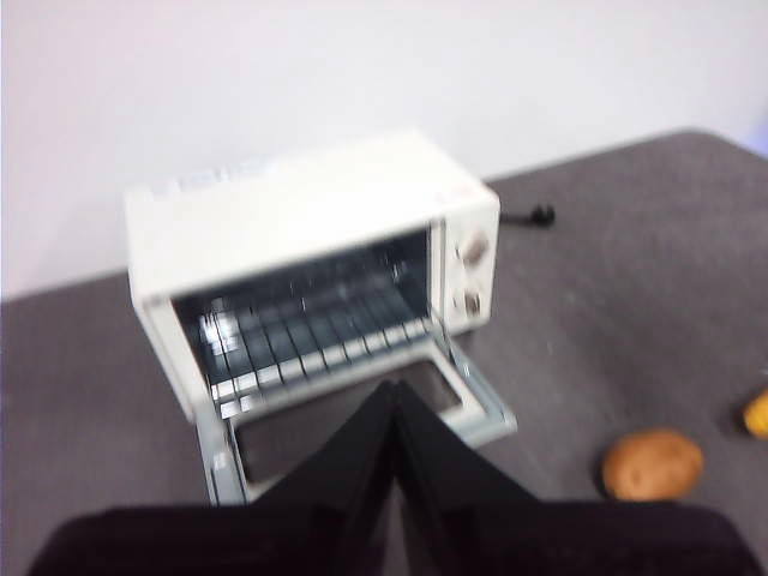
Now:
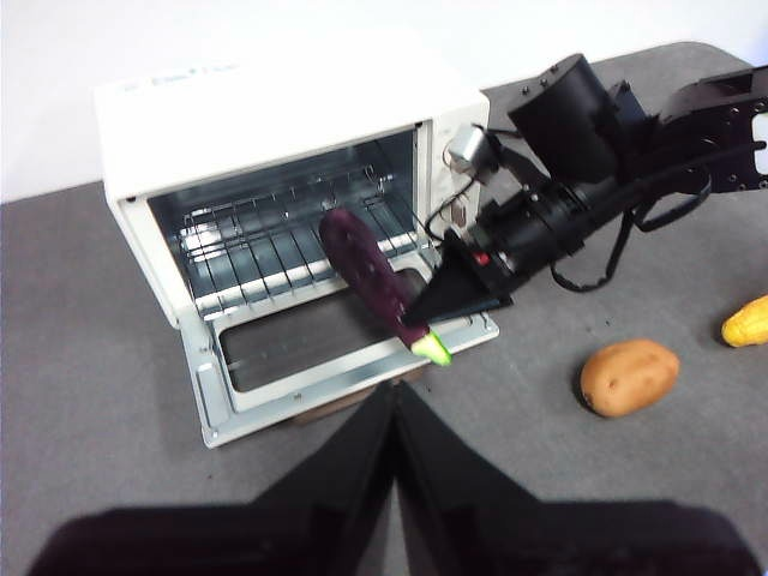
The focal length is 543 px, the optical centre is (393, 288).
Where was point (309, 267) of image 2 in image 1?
[324, 356]
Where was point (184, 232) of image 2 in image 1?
[203, 325]
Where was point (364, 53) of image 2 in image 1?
[378, 154]
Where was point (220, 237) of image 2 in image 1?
[238, 328]
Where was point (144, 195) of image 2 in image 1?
[168, 293]
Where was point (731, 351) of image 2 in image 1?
[754, 441]
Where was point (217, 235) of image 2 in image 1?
[236, 327]
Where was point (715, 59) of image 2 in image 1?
[718, 145]
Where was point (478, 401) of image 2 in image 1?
hidden
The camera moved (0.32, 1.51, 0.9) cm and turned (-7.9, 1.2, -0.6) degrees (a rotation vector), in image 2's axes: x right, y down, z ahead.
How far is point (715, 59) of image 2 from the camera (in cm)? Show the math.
In image 1: (718, 145)
Lens distortion: small
Corrected for the turn = (718, 145) rotated by (7.9, -1.2, 0.6) degrees = (719, 67)
Disparity in y = 67 − 59 = 8 px, too small to triangulate
Estimated depth ≈ 101.0 cm
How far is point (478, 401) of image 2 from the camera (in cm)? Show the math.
In image 1: hidden, so can't triangulate
Estimated depth ≈ 53.8 cm
